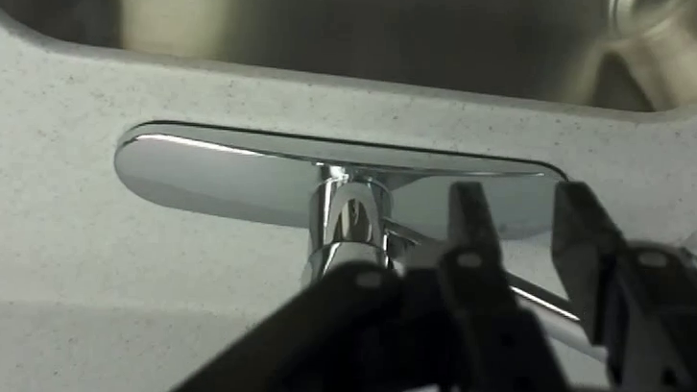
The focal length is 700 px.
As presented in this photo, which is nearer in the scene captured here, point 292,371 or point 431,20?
point 292,371

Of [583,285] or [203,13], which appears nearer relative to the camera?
[583,285]

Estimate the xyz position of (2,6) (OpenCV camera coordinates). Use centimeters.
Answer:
(-16.2, -8.9, 33.3)

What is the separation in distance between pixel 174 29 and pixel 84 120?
85mm

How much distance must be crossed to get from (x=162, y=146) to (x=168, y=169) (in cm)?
1.7

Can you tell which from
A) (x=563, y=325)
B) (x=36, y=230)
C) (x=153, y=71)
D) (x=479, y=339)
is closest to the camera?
(x=479, y=339)

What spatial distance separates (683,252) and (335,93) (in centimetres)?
26.0

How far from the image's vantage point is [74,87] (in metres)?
0.359

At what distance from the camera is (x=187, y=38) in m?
0.418

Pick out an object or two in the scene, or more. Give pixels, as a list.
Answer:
- spout (553, 311)

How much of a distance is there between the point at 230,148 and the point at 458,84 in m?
0.150

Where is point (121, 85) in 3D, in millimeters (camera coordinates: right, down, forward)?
(-114, -56, 357)

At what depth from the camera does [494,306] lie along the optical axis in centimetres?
10.8

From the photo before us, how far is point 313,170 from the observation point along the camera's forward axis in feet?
1.267

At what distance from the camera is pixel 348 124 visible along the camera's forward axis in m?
0.376

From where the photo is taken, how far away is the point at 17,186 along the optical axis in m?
0.411

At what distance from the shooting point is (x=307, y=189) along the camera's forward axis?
1.298 feet

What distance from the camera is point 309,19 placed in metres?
0.458
